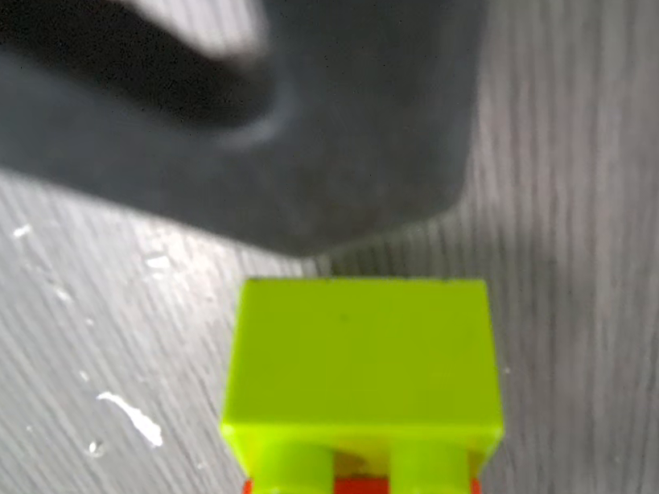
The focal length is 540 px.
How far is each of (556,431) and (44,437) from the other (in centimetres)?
10.6

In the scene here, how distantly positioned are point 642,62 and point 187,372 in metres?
0.088

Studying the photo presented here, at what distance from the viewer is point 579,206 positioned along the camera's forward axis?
0.257ft

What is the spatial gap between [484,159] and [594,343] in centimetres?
3.8

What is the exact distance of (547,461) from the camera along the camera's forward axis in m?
0.105

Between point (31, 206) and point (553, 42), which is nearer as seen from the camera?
point (553, 42)

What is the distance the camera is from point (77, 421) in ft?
0.375

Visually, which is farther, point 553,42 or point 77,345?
point 77,345

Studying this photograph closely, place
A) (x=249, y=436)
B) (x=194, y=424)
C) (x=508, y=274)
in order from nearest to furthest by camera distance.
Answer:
(x=249, y=436) < (x=508, y=274) < (x=194, y=424)

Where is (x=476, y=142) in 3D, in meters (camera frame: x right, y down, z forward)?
(0.021, -0.014, 0.076)

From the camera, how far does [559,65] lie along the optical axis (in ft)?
0.229

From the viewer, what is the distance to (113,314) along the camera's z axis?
0.099 meters

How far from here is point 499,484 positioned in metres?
0.110

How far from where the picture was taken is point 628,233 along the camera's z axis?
3.12 inches

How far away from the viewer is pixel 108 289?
97 millimetres

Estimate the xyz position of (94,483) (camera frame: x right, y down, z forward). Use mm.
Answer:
(-53, 50, 124)

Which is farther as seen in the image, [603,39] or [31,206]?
[31,206]

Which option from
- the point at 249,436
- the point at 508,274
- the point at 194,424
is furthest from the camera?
the point at 194,424

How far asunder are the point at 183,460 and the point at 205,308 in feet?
0.132

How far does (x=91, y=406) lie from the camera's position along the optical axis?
4.40 inches

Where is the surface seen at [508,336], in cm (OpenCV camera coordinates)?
(3.1, 1.5, 9.1)

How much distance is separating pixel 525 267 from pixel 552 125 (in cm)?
2.2
